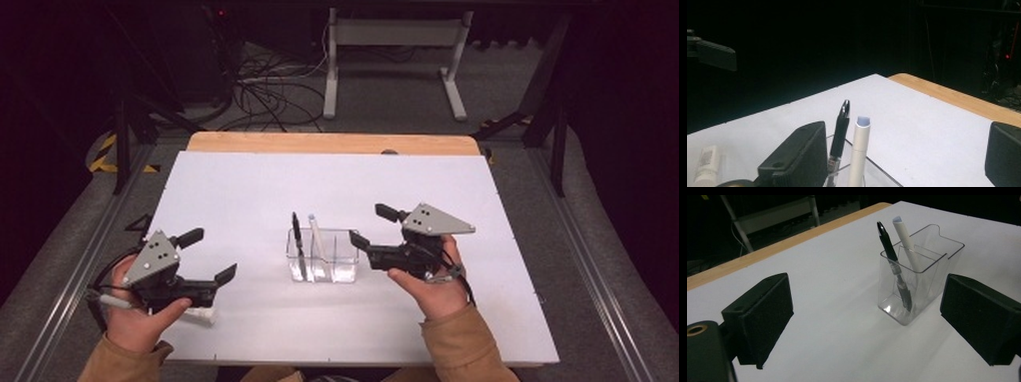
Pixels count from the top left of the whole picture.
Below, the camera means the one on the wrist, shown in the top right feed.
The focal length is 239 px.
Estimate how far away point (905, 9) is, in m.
1.316
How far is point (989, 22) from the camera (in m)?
1.445
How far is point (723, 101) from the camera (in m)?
0.784
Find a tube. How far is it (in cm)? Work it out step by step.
Position in the image: (707, 168)
Edges: (697, 168), (717, 174)
Size in the image = √((717 − 697)² + (174 − 168)²) = 21 px
Real size ≈ 2.9 cm
Depth = focal length × real size ÷ size in the image = 239 × 2.9 ÷ 21 = 33.0 cm
